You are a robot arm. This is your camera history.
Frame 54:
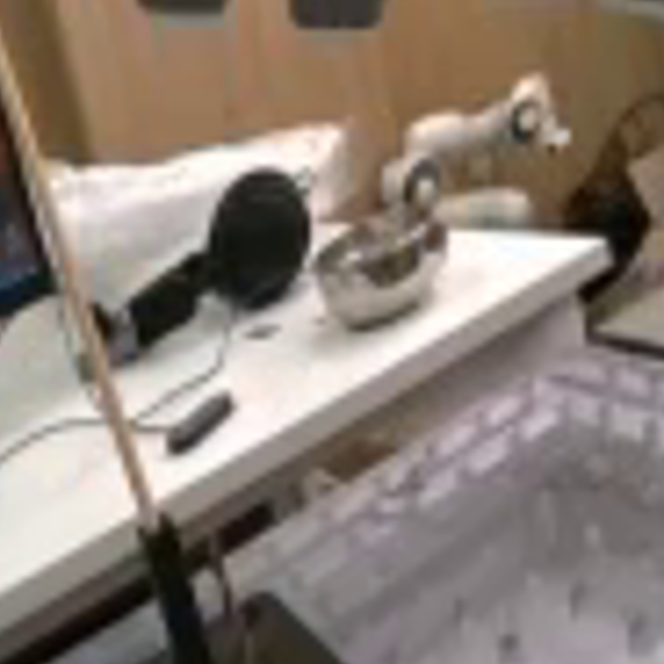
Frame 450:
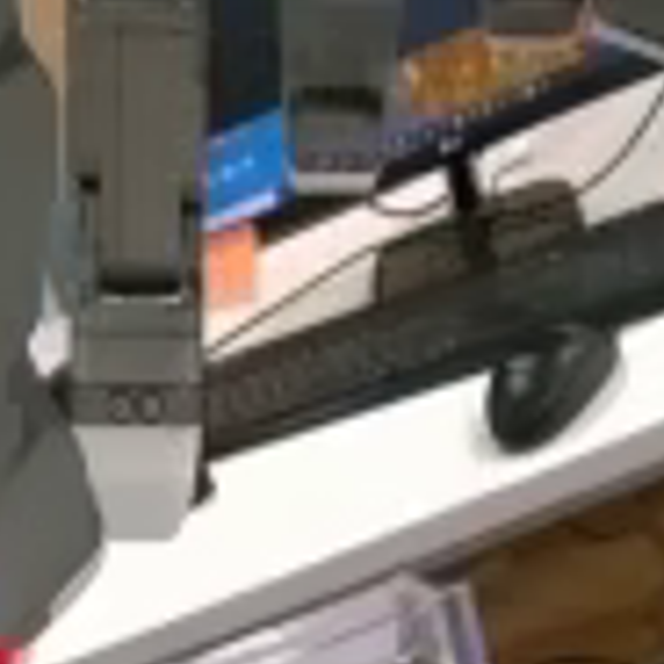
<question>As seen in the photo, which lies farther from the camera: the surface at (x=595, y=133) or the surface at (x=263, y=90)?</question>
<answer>surface at (x=595, y=133)</answer>
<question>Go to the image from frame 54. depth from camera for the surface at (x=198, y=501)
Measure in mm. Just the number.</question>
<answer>683</answer>
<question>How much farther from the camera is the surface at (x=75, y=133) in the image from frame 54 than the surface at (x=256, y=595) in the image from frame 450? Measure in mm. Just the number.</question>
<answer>1966</answer>
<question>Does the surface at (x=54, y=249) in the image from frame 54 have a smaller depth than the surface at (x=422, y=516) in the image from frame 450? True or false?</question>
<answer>True</answer>
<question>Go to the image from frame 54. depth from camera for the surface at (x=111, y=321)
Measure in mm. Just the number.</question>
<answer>1085</answer>
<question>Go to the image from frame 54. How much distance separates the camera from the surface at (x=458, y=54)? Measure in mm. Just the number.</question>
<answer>3007</answer>
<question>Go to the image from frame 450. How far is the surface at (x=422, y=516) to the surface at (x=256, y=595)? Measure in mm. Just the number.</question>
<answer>108</answer>
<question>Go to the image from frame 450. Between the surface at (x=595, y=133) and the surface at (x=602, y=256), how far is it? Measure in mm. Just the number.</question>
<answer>386</answer>
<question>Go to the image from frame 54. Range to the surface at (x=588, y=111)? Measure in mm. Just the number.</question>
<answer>3240</answer>
